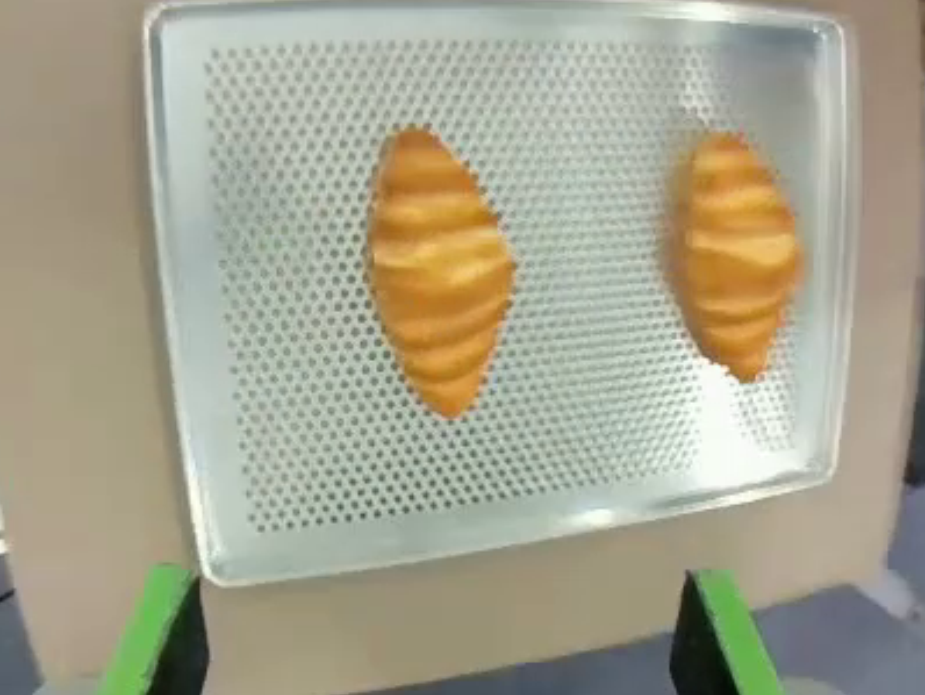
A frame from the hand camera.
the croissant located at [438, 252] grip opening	0.069 metres
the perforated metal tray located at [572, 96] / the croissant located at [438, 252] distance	0.124 metres
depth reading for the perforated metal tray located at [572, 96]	0.437 metres
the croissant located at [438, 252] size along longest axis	0.135 metres
